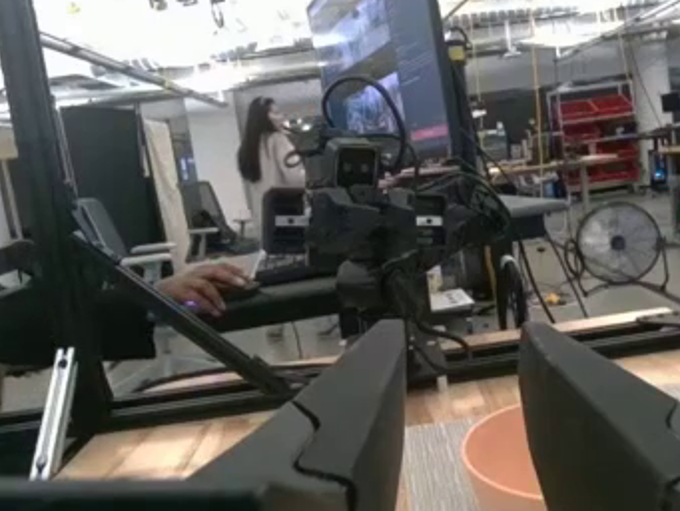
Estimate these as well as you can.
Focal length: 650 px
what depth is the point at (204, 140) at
The depth is 4890 millimetres.
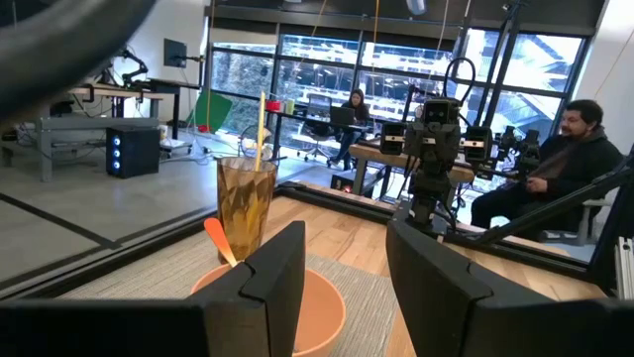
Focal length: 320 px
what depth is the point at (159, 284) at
The depth is 412 millimetres.
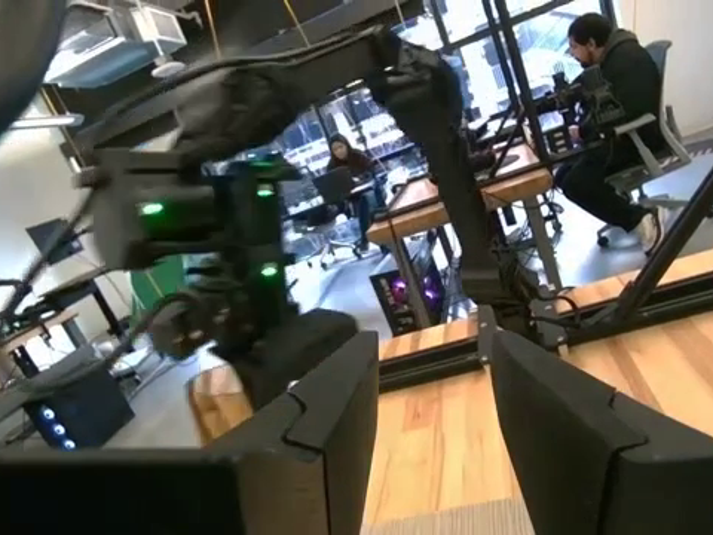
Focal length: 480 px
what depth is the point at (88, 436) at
The depth is 3087 millimetres.
